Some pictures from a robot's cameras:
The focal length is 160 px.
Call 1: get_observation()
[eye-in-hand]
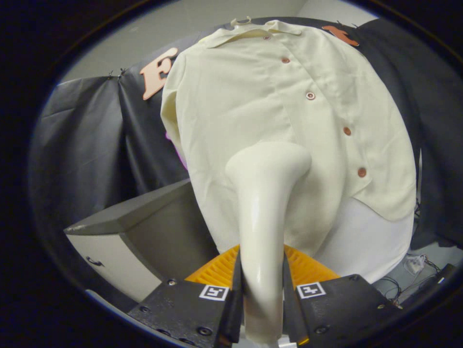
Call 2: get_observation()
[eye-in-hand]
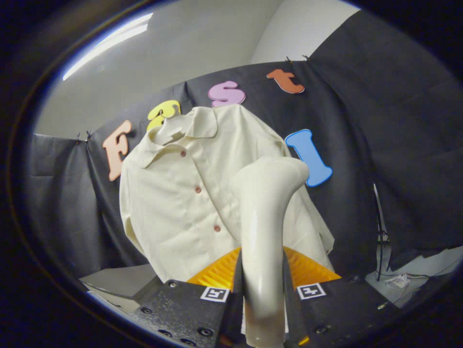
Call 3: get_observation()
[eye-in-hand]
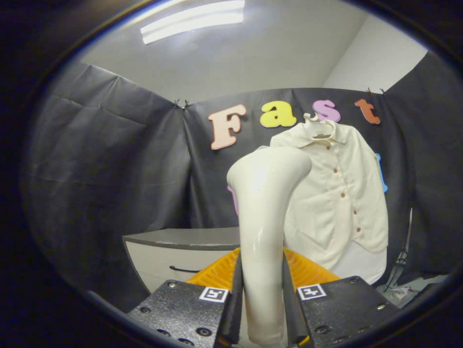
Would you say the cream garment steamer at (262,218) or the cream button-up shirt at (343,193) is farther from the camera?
the cream button-up shirt

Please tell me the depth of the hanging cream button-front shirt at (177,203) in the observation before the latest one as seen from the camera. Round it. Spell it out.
thirty-two centimetres

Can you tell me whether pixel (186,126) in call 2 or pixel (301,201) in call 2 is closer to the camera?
pixel (301,201) in call 2

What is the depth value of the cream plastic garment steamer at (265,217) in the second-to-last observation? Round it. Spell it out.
twelve centimetres

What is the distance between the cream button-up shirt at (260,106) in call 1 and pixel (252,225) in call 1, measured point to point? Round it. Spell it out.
nineteen centimetres

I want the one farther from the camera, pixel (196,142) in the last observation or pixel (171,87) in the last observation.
pixel (171,87) in the last observation

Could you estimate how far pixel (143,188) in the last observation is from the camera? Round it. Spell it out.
seventy-one centimetres

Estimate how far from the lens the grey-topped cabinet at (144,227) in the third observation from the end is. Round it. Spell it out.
fourteen centimetres

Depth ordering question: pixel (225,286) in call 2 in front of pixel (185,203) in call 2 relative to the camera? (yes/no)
yes

